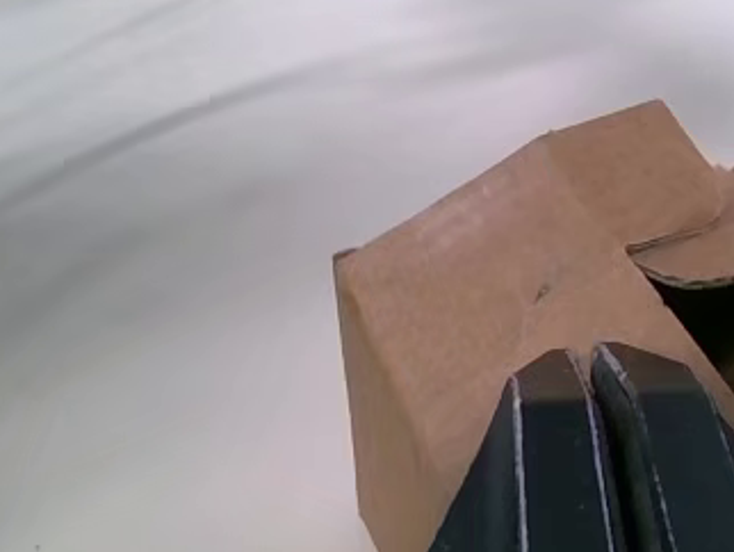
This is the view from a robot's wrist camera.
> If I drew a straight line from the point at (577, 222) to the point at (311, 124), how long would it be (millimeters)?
Best guess: 159 mm.
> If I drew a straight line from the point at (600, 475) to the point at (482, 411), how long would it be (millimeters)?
Best guess: 41 mm.
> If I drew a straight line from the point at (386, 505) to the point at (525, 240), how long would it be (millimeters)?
Best guess: 51 mm.
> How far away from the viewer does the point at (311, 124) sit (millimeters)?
It's 269 mm away.
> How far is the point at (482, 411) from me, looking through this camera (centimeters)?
It's about 10.8 cm away.
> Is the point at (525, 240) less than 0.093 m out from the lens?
Nope.
